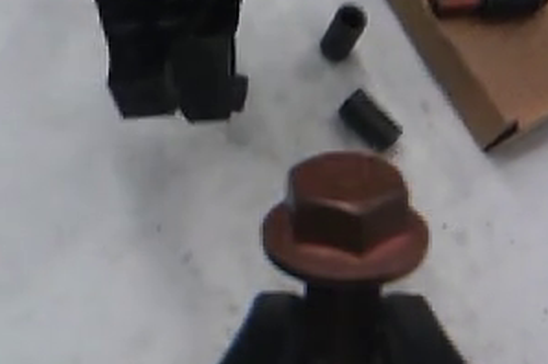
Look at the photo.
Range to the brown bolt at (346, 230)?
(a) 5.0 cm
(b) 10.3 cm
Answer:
b
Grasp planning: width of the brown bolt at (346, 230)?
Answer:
1.9 cm.
